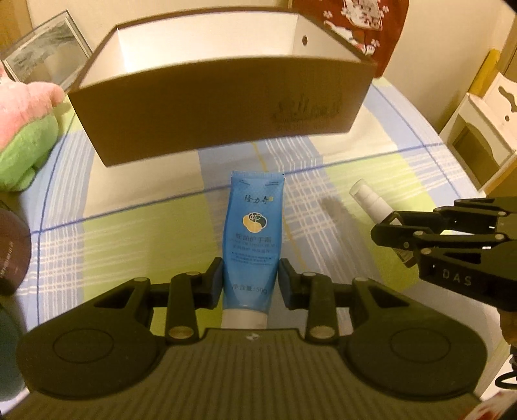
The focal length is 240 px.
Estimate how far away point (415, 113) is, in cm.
38.5
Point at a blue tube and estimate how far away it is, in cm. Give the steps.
Pixel: (252, 238)
Opposite edges: (223, 248), (280, 251)
Apparent span = √((280 − 223)² + (251 − 248)²) = 57 px
True span ≈ 3.8 cm
Depth = focal length × true span ÷ apparent span = 240 × 3.8 ÷ 57 = 16.0 cm
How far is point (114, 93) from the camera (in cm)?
18.2
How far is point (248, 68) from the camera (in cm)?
20.2
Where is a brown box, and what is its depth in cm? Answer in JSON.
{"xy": [193, 79], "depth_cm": 19.8}
